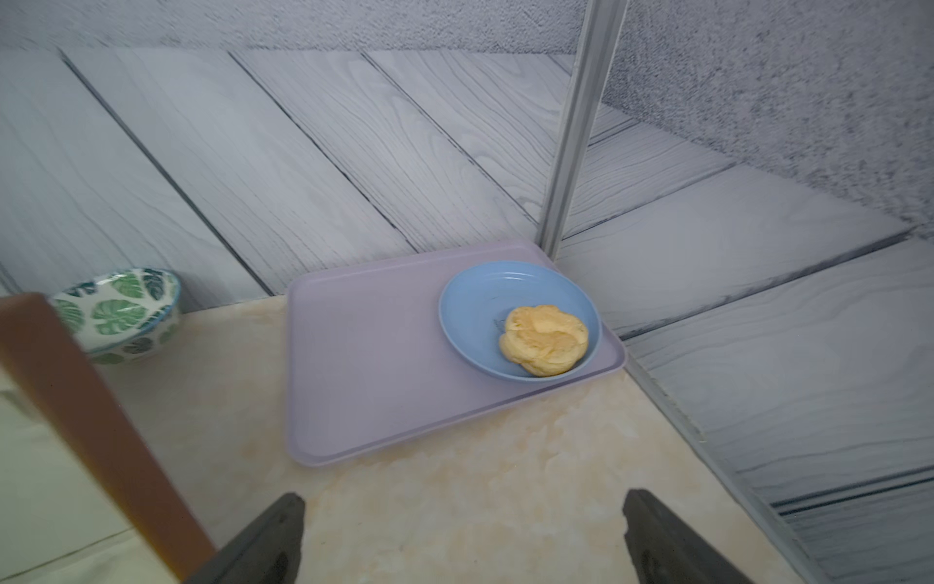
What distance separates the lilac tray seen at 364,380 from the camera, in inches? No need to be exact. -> 14 in.
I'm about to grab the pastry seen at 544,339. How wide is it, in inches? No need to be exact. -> 3 in.
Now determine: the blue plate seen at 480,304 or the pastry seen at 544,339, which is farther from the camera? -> The blue plate.
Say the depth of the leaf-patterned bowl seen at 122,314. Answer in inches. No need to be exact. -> 14 in.
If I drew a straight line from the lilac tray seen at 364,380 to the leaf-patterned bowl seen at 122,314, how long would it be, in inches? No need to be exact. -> 11 in.
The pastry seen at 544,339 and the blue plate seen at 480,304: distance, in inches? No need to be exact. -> 4 in.
